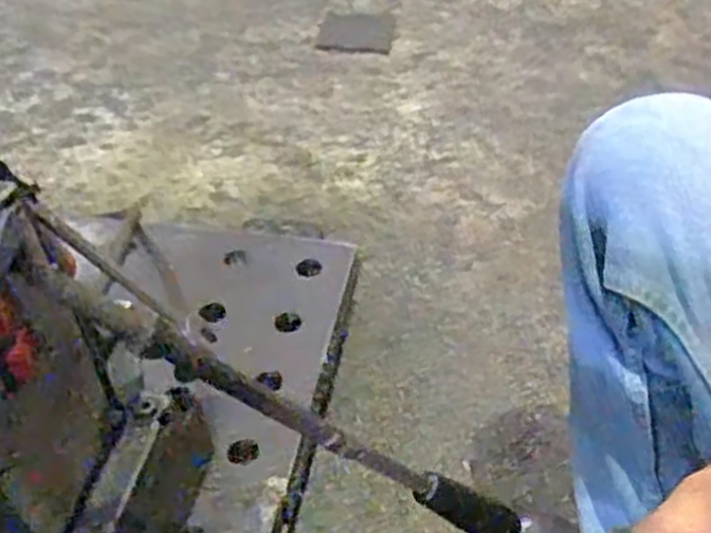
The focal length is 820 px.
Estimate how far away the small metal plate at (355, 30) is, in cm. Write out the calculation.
Edges: (318, 30), (395, 33)
Actual span ≈ 12.6 cm
Span in the image = sqrt((395 - 318)^2 + (33 - 30)^2) = 77 px
Distance from the camera = focal length * actual span / span in the image = 820 * 12.6 / 77 = 134.2 cm
